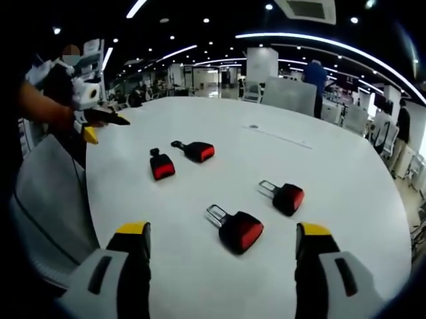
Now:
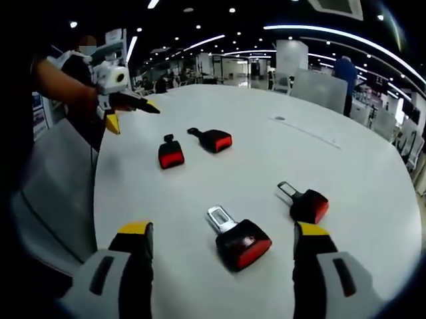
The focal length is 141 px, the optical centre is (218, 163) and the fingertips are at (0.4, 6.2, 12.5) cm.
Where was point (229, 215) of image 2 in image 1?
[224, 211]
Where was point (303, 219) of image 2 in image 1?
[284, 208]
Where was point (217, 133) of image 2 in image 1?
[201, 144]
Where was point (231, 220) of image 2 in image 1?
[226, 215]
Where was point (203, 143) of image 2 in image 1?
[188, 154]
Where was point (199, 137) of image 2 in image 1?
[183, 150]
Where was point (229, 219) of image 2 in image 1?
[225, 214]
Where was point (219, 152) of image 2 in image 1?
[204, 161]
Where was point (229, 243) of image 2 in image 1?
[230, 231]
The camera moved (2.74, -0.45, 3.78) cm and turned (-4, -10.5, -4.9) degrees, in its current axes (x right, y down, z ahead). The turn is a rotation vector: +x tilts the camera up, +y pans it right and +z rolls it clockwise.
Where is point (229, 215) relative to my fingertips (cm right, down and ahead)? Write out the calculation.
Match in image 1: (224, 211)
Lens distortion: small
Corrected for the turn = (224, 211) rotated by (4, 10.5, 4.9) degrees = (246, 203)
Parallax in x = 246 − 229 = 17 px
Pixels from centre = 246 − 218 = 28 px
Depth = (focal length × move right − pixels from centre × move ahead) / parallax = (141 × 2.74 − 28 × 3.78) / 17 = (386.34 − 105.84) / 17 = 280.5 / 17 = 16.5 cm
Right of the camera ≈ 1.4 cm
Down from the camera ≈ 6.4 cm
From the fingertips = (right, down, depth) − fingertips = (1.4, 6.4, 16.5) − (0.4, 6.2, 12.5) = (1.0, 0.2, 4.0) cm
Would the fingertips close on that exact spot? no
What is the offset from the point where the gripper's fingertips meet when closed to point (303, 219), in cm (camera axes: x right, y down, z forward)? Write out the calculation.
Match in image 1: (284, 208)
Lens distortion: too large to triangulate
Depth by eye ≈ 14.7 cm
Right of the camera ≈ 11.1 cm
Down from the camera ≈ 7.3 cm
From the fingertips = (right, down, depth) − fingertips = (11.1, 7.3, 14.7) − (0.4, 6.2, 12.5) = (10.7, 1.1, 2.2) cm
Would the fingertips close on that exact spot? no
